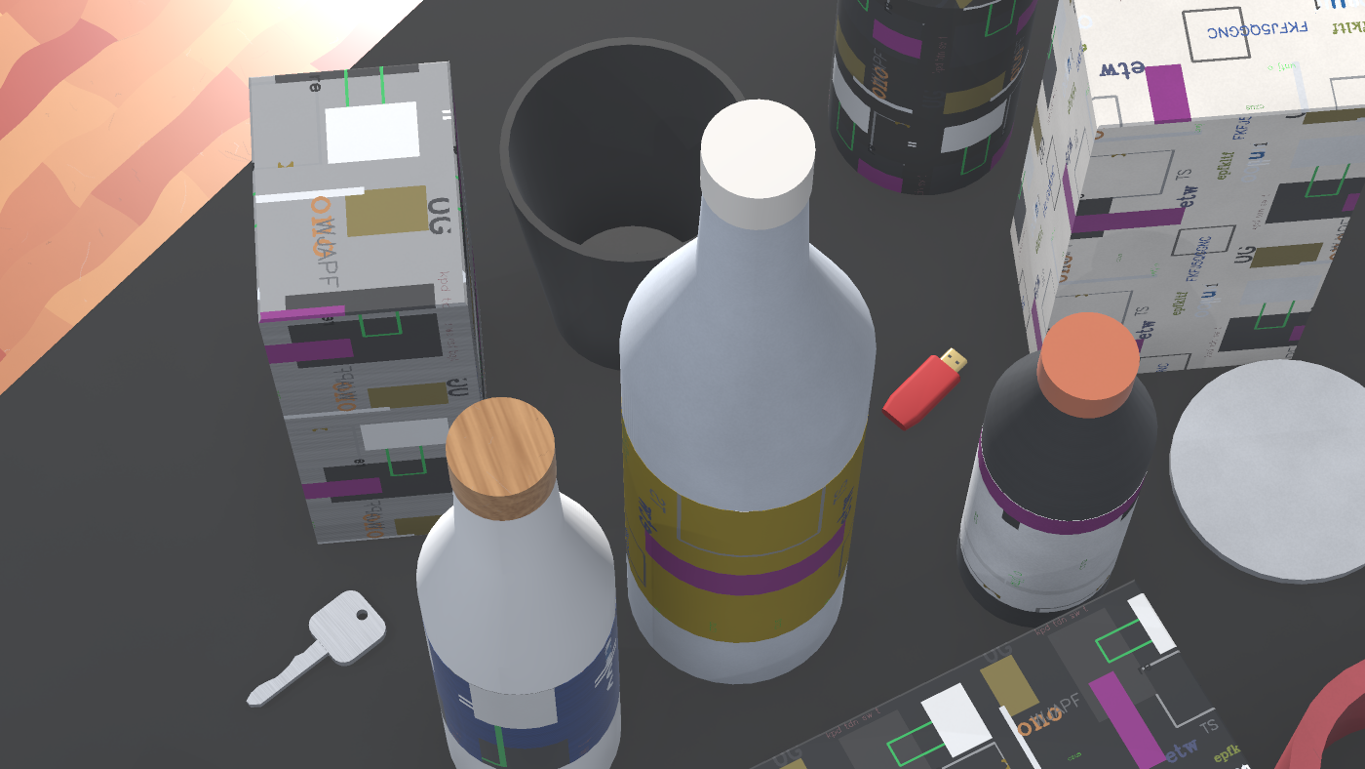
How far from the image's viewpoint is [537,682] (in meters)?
0.92

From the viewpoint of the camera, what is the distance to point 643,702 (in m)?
1.05

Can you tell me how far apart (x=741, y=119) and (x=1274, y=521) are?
0.35m

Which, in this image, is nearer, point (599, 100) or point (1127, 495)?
point (1127, 495)

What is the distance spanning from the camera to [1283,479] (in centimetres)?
107.9

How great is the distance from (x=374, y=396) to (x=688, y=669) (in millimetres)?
159

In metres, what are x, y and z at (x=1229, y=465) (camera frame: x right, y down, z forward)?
(0.195, 0.029, 1.081)

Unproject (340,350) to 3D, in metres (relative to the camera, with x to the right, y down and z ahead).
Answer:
(-0.105, -0.010, 0.937)

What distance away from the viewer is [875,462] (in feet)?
3.56

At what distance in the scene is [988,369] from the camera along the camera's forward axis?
3.616ft

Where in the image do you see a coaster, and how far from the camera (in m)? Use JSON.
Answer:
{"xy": [1275, 470], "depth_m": 1.081}

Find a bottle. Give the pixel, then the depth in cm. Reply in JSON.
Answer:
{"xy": [519, 603], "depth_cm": 88.5}

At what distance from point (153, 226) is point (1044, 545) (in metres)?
1.01

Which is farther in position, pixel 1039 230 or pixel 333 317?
pixel 1039 230

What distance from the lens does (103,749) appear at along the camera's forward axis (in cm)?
103.8

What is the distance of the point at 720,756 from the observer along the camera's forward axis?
1.04m

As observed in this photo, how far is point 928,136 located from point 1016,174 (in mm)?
63

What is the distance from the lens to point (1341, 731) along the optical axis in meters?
1.03

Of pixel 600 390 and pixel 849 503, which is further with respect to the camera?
pixel 600 390
